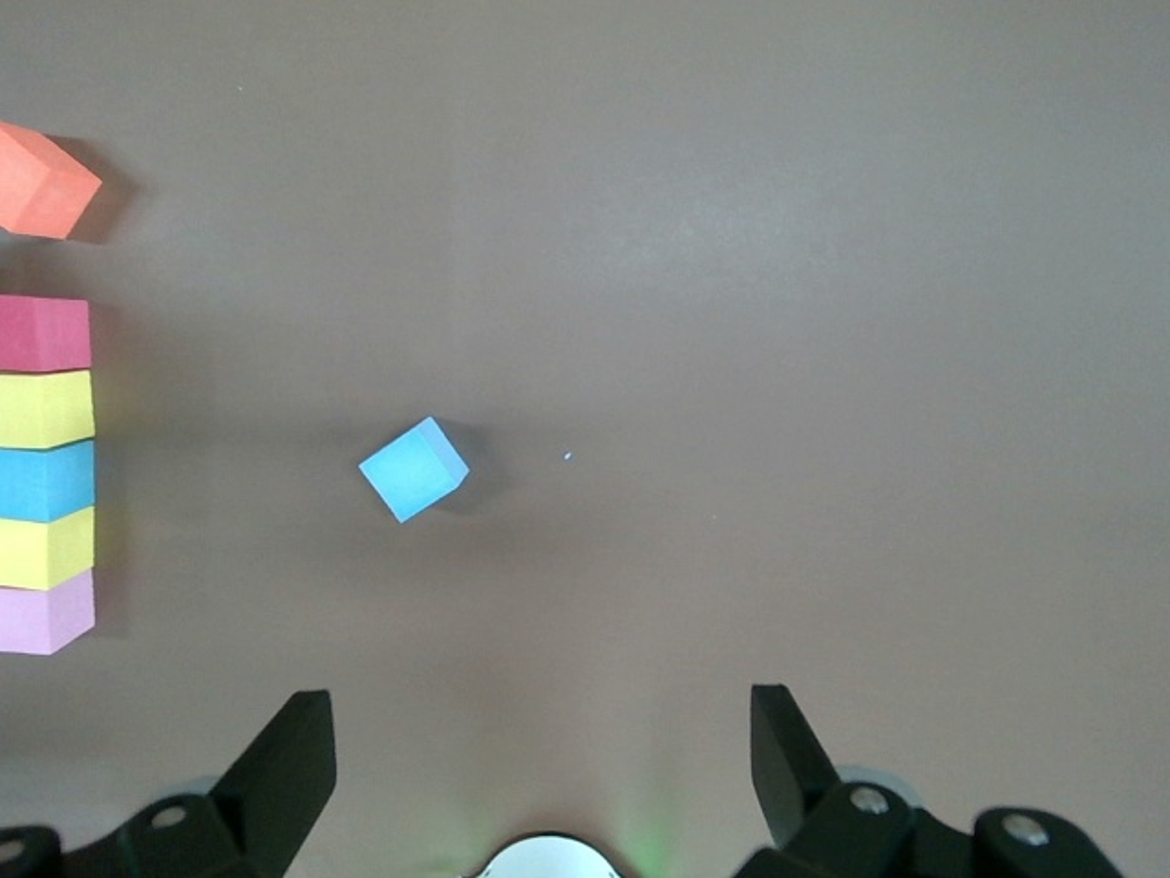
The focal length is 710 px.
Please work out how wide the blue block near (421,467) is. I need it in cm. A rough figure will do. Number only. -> 7
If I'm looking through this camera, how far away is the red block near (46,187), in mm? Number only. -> 548
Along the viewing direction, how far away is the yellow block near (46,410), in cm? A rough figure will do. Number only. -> 58
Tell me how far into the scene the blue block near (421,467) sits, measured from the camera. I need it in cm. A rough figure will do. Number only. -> 58
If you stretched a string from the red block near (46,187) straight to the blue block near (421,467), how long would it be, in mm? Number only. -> 363
